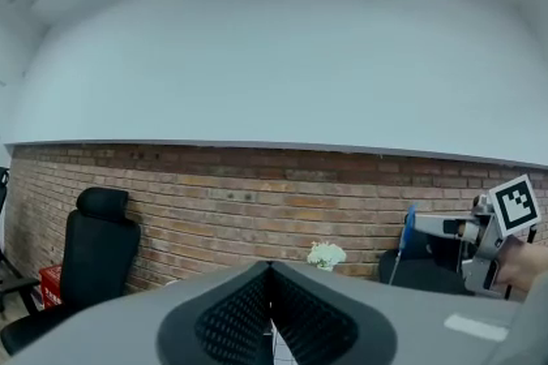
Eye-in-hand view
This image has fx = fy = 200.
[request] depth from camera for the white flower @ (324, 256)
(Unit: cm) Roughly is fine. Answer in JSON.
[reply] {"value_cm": 65}
